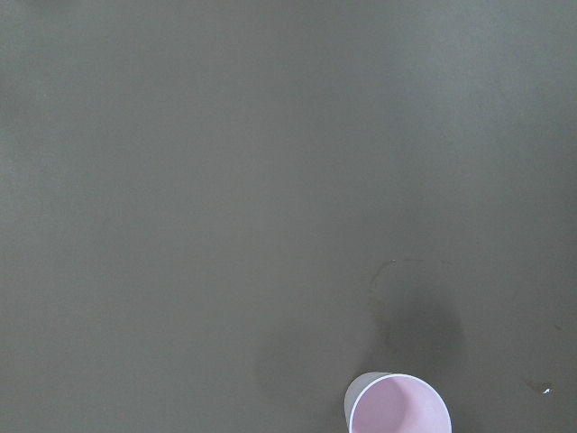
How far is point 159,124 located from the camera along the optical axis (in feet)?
1.43

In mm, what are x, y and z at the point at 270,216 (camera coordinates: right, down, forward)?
(-18, -3, 419)

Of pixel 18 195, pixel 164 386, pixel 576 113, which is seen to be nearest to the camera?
pixel 164 386

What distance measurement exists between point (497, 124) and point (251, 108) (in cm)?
26.5

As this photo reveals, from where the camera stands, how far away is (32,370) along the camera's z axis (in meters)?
0.38

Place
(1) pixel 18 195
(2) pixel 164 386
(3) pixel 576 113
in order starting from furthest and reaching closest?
(3) pixel 576 113
(1) pixel 18 195
(2) pixel 164 386

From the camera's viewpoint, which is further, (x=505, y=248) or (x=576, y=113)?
(x=576, y=113)

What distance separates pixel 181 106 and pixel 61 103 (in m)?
0.12

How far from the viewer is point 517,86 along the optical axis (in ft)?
1.52

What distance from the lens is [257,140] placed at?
436 mm

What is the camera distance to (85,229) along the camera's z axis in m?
0.41

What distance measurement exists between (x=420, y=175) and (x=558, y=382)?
0.778 feet

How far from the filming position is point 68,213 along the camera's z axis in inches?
16.19

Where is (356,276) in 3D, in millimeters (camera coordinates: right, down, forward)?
(66, 56, 410)

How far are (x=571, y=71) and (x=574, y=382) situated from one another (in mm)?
333

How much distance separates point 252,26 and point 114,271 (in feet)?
0.98

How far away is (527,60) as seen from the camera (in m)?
0.47

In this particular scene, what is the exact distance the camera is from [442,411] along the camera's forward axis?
1.055 ft

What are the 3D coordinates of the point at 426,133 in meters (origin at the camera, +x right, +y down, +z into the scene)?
(0.147, -0.091, 0.446)

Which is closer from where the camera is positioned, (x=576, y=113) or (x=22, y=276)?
(x=22, y=276)

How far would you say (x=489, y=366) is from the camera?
39.8 centimetres

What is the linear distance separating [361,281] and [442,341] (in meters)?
0.10
